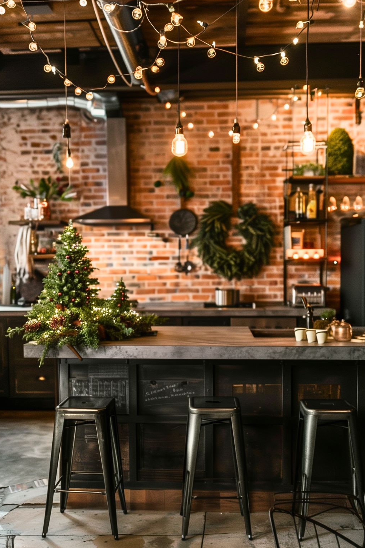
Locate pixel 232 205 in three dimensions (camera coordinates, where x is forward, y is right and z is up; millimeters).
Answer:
(6133, 614, 829)

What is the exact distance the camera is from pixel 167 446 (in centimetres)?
324

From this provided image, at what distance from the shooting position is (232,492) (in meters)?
3.17

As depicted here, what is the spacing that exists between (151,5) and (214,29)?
6.03 ft

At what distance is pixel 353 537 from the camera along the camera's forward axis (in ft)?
9.10

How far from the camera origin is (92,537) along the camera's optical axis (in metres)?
2.85

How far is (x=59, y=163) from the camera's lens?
20.6ft

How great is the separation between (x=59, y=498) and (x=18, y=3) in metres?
3.77

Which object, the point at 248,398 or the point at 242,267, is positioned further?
the point at 242,267

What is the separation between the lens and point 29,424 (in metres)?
5.05

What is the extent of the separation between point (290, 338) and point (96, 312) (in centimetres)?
132

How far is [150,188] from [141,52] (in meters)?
1.97

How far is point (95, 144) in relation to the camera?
6.27 m

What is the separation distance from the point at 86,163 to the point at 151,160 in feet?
2.65

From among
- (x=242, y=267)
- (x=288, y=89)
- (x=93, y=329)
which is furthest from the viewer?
(x=242, y=267)

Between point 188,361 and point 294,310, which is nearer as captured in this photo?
point 188,361

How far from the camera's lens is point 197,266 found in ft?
20.3

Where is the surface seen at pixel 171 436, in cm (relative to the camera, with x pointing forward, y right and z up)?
(324, -7, -106)

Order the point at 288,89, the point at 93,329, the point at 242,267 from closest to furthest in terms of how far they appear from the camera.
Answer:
the point at 93,329 → the point at 288,89 → the point at 242,267

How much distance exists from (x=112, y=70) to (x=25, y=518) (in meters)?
4.02

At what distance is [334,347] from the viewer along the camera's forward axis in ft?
9.82

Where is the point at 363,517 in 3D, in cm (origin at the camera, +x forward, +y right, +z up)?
(193, 71, -95)

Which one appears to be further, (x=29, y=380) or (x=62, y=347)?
(x=29, y=380)
